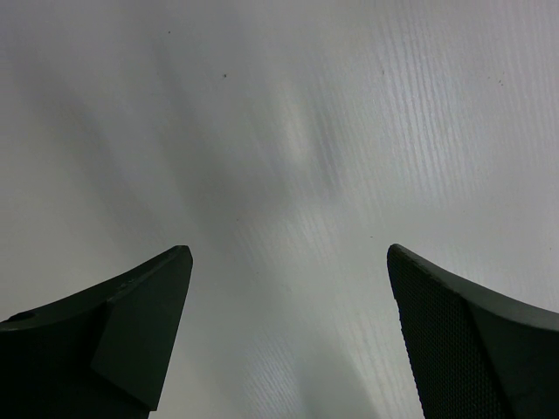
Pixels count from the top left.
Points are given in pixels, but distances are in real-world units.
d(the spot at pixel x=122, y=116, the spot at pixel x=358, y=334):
206 millimetres
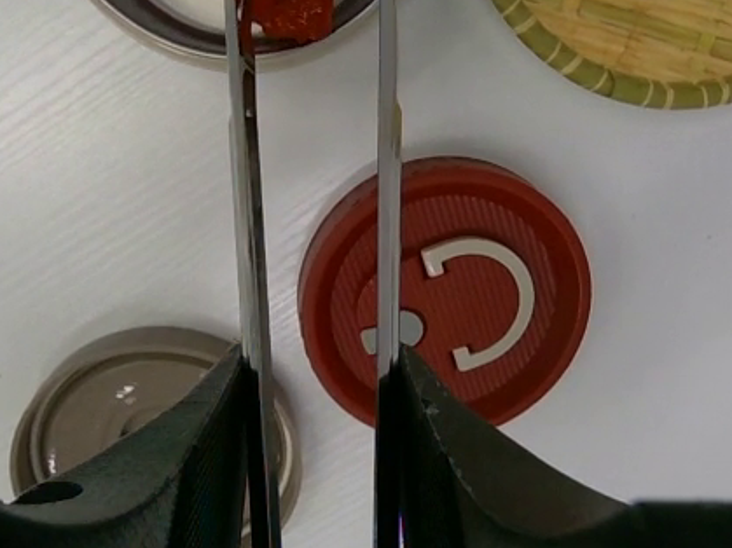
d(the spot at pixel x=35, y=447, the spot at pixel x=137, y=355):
59 millimetres
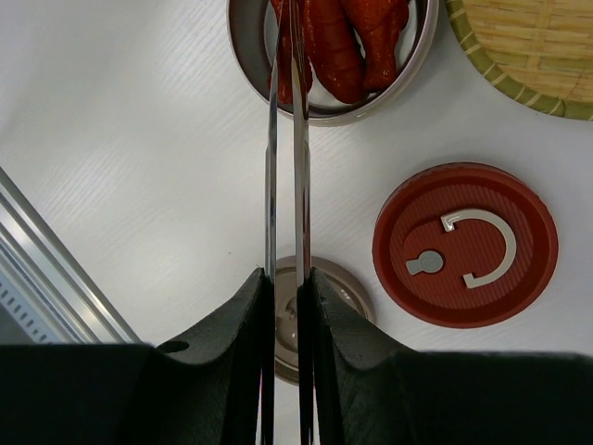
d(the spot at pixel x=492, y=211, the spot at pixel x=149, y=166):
267 millimetres
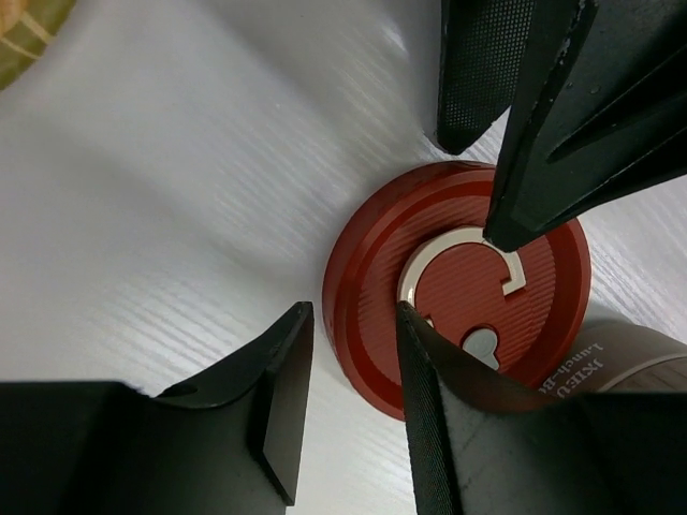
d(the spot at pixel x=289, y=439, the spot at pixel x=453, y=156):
122 millimetres
